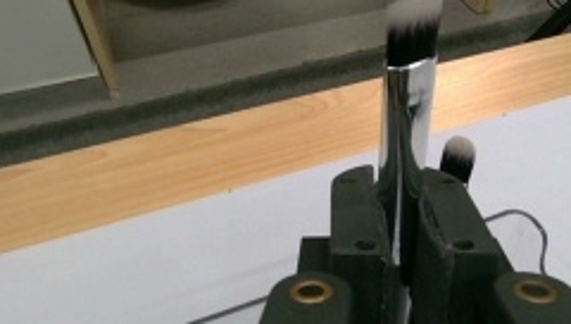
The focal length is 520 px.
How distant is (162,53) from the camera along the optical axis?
5.110 ft

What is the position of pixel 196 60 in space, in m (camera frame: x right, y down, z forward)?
(-0.250, -0.288, 1.524)

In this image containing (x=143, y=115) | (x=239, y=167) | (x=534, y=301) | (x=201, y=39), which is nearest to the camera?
(x=534, y=301)

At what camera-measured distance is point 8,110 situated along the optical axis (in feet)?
4.544

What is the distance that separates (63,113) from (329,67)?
0.707 meters

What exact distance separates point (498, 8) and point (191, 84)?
1045 millimetres

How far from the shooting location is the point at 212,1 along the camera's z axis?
1.767m

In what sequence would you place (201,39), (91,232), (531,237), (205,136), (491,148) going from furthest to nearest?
(201,39) → (205,136) → (491,148) → (91,232) → (531,237)

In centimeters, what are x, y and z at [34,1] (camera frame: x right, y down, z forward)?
(-54.7, -35.2, 121.0)

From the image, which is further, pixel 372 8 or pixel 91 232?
pixel 372 8

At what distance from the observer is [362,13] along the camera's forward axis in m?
1.673

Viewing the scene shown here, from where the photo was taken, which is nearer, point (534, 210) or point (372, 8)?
point (534, 210)

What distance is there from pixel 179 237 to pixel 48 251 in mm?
71

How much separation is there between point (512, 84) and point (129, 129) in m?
1.076

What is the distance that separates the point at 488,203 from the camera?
30.1 centimetres

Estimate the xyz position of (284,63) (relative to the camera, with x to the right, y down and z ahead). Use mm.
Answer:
(0, -280, 1492)

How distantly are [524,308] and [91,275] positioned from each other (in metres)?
0.262

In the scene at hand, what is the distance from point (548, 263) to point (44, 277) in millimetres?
272

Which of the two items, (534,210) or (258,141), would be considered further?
(258,141)

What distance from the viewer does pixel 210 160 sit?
0.371 metres

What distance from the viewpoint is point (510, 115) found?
35.7cm

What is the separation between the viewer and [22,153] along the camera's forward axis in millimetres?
1289

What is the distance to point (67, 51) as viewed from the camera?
1315mm
